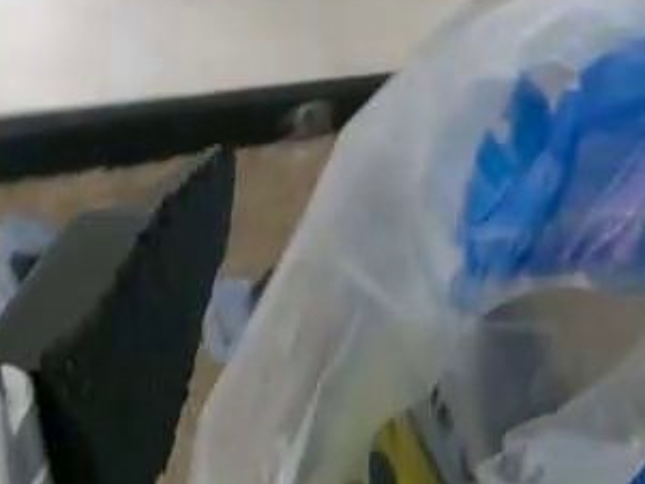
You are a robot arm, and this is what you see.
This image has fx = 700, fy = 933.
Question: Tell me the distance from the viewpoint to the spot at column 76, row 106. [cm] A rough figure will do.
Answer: 53

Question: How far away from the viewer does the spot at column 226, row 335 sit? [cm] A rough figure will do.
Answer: 53

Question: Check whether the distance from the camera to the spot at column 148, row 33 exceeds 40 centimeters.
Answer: Yep

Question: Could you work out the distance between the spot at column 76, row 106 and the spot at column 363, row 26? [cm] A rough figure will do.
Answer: 23

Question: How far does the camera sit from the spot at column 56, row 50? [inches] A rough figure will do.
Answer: 19

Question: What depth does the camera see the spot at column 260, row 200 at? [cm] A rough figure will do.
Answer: 59

